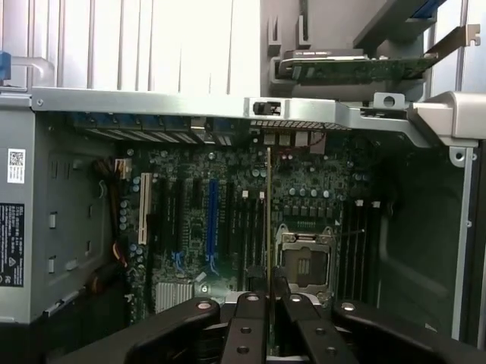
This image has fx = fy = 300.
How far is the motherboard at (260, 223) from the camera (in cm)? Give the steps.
Real span: about 27.9 cm
Opposite edges: (120, 234), (342, 218)
Apparent span = sqrt((342 - 120)^2 + (234 - 218)^2) = 223 px
Depth = focal length * real span / apparent span = 300 * 27.9 / 223 = 37.5 cm
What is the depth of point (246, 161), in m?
0.372
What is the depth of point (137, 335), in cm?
8.2
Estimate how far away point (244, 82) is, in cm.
38.1
